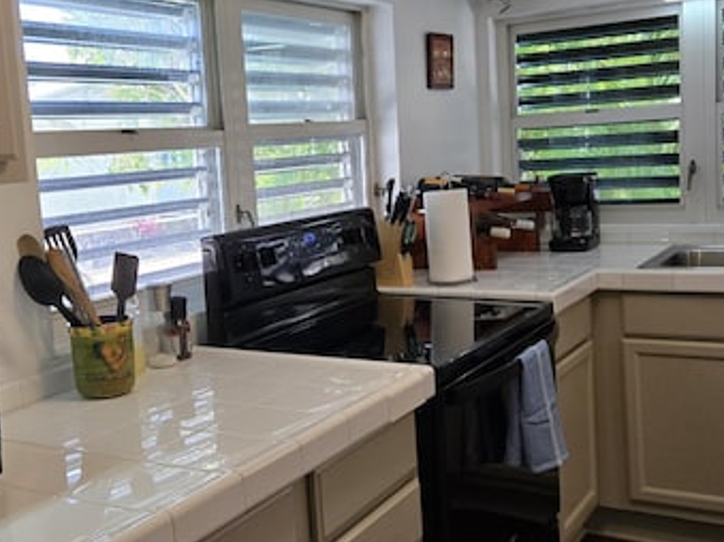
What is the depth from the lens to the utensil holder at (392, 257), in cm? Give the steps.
Edges: (394, 223), (394, 287)
Physical size across the view ≈ 19.2 cm
Size in the image = 287 − 223 = 64 px
Focal length ≈ 890 px
Distance = focal length × physical size ÷ size in the image = 890 × 19.2 ÷ 64 = 267.0 cm
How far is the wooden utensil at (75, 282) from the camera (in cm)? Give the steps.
Edges: (51, 247), (95, 327)
Physical size across the view ≈ 17.6 cm
Size in the image = √((95 − 51)² + (327 − 247)²) = 91 px
Distance = focal length × physical size ÷ size in the image = 890 × 17.6 ÷ 91 = 172.1 cm
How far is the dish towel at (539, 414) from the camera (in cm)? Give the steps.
Edges: (537, 341), (537, 473)
Physical size across the view ≈ 31.2 cm
Size in the image = 473 − 341 = 132 px
Distance = focal length × physical size ÷ size in the image = 890 × 31.2 ÷ 132 = 210.4 cm
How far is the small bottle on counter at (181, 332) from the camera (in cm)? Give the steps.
Edges: (175, 295), (184, 360)
Physical size across the view ≈ 14.3 cm
Size in the image = √((184 − 175)² + (360 − 295)²) = 66 px
Distance = focal length × physical size ÷ size in the image = 890 × 14.3 ÷ 66 = 192.8 cm
